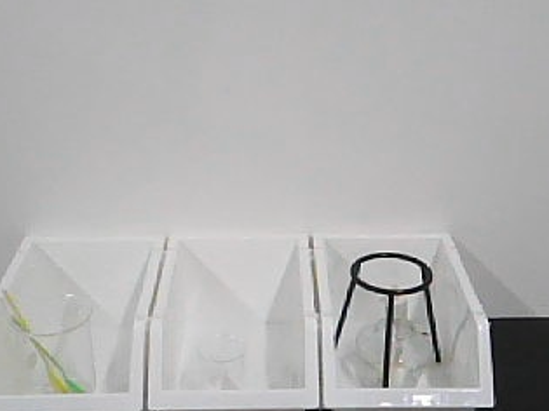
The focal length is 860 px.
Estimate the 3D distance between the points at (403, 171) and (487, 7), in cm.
18.8
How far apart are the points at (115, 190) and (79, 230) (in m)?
0.063
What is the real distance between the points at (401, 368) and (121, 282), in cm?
32.4
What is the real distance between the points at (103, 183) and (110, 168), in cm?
2.0
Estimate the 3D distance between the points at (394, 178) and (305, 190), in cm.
9.7
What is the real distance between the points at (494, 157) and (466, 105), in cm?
6.7
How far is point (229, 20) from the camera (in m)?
0.859
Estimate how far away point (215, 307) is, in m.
0.980
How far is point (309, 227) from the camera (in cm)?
94.8
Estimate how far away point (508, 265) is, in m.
0.975
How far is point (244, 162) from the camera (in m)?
0.922
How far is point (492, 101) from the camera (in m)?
0.899
